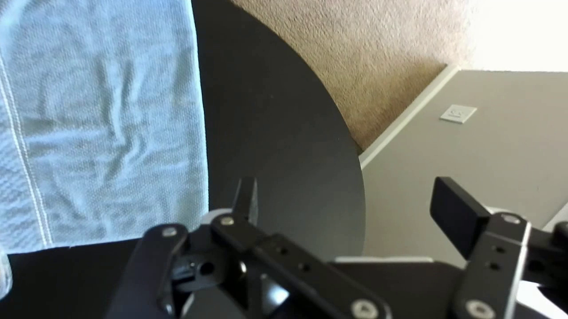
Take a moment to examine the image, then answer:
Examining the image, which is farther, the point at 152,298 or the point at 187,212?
the point at 187,212

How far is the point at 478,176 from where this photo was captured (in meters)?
0.997

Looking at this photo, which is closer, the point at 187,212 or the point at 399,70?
the point at 187,212

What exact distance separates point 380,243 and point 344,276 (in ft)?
3.513

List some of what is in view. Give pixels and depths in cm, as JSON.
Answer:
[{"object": "bowl", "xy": [3, 275], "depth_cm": 51.2}]

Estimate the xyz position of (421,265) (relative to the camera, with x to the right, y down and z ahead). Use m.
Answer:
(0.040, 0.030, 0.095)

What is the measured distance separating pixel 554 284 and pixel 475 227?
0.029 metres

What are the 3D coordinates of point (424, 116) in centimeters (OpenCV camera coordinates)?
(60.3, -19.4, 142.0)

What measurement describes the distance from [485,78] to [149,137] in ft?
4.362

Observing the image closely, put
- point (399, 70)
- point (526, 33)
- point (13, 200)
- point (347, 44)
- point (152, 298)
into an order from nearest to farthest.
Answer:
point (152, 298), point (13, 200), point (347, 44), point (399, 70), point (526, 33)

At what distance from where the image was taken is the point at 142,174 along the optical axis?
564mm

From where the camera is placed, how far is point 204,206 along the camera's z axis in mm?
612

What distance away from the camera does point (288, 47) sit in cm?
58.0

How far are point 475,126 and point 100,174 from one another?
46.04 inches

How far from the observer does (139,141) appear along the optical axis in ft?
1.797

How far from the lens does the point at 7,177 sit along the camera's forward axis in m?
0.506

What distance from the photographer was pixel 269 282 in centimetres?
9.9

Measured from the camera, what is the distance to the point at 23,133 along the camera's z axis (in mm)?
496
